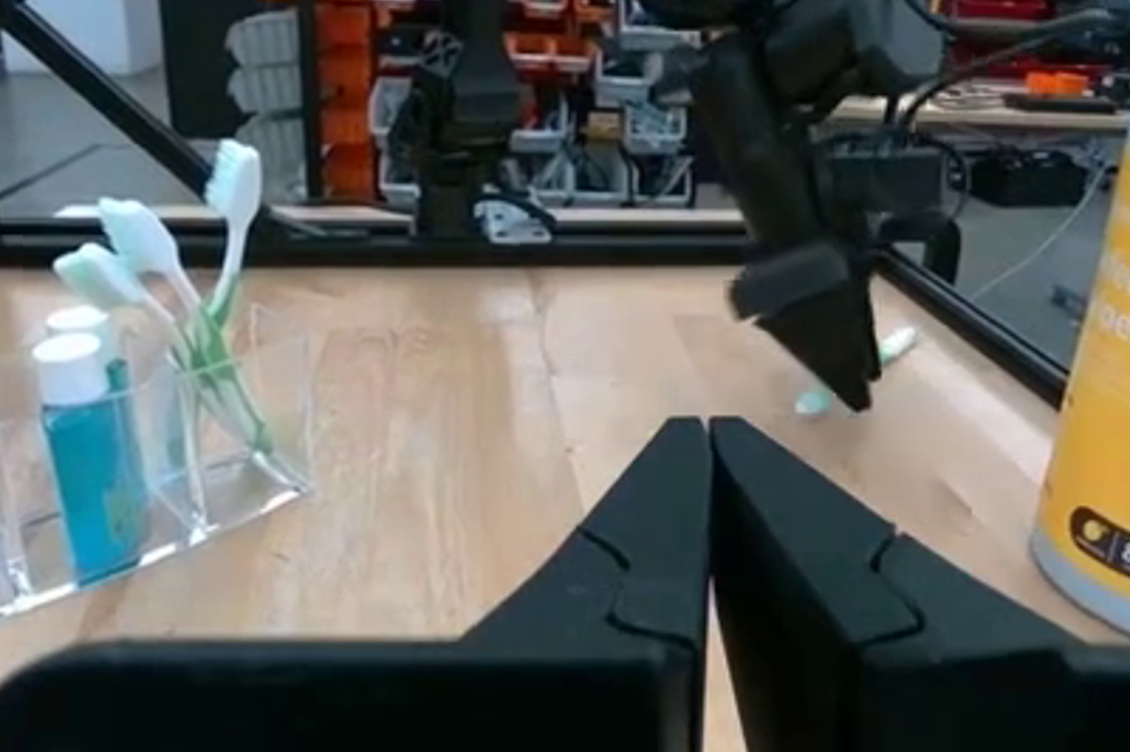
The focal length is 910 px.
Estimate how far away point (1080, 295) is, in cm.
347.5
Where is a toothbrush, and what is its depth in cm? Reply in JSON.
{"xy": [142, 238], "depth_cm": 29.9}
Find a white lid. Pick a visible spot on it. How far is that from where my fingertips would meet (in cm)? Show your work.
Where the fingertips would meet: at (698, 450), depth ≈ 10.9 cm
White lid: at (66, 357), depth ≈ 33.0 cm
Ahead = object depth − fingertip depth = 33.0 − 10.9 = 22.1 cm
Right of the fingertips ≈ -21.0 cm
Down from the fingertips ≈ 0.4 cm
Distance = √(ahead² + right² + down²) = √(22.1² + (-21.0)² + 0.4²) = 30.5 cm
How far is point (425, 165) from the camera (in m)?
0.72
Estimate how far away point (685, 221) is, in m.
0.83
